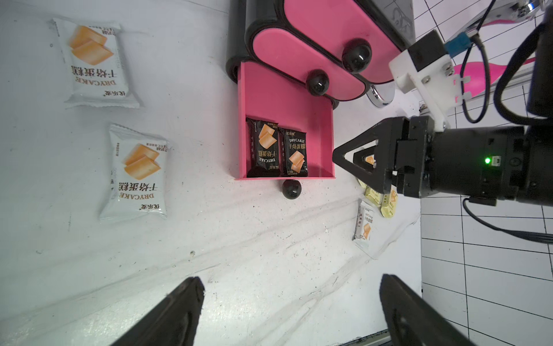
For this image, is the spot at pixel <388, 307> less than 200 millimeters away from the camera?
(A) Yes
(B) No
A
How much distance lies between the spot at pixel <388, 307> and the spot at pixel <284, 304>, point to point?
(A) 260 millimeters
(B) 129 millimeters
A
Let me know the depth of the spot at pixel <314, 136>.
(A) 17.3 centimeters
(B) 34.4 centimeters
B
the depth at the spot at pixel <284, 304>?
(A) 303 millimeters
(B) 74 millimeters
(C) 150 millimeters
A
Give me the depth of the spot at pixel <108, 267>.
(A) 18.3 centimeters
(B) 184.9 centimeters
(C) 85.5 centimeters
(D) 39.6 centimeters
A
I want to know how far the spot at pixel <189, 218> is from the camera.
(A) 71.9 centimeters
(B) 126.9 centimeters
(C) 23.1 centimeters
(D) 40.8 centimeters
C
